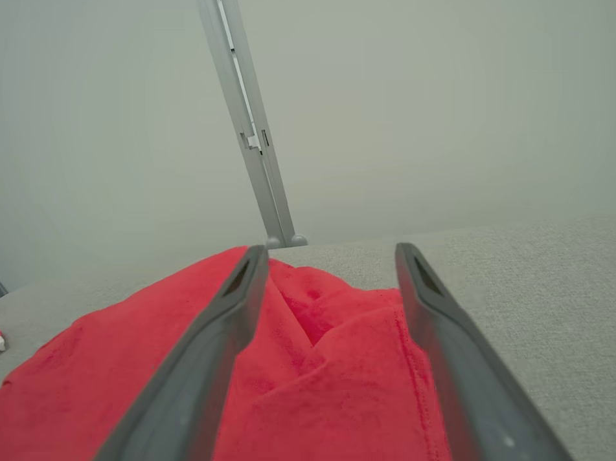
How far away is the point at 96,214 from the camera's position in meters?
0.868

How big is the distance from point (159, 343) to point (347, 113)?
53.6cm

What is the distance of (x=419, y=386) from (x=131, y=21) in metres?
0.802

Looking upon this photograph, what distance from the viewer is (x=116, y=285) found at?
1.563 ft

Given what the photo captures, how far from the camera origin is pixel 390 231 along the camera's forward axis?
2.449 feet

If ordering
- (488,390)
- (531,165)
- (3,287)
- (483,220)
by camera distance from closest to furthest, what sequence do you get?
1. (488,390)
2. (531,165)
3. (483,220)
4. (3,287)

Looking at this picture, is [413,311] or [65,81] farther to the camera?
[65,81]

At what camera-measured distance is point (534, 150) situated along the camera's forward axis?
2.006 feet

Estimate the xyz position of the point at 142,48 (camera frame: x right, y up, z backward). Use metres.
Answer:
(-0.342, 0.376, -0.658)

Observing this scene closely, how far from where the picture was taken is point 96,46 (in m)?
0.670

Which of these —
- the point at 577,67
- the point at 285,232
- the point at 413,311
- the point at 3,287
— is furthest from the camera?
the point at 3,287

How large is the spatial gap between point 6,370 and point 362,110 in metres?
0.658

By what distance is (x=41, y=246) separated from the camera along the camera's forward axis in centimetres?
95.5

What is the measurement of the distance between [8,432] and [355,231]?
0.645 m

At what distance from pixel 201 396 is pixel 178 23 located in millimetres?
751

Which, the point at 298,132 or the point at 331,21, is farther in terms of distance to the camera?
the point at 298,132

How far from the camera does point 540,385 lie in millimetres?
209

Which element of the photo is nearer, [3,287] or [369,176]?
[369,176]

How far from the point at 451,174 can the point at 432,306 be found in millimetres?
658

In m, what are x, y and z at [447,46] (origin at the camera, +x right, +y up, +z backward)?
(0.254, 0.335, -0.561)

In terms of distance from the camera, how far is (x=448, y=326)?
7.4 centimetres

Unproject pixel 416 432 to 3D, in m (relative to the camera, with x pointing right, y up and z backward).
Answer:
(0.064, -0.120, -0.185)

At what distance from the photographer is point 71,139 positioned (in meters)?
0.778
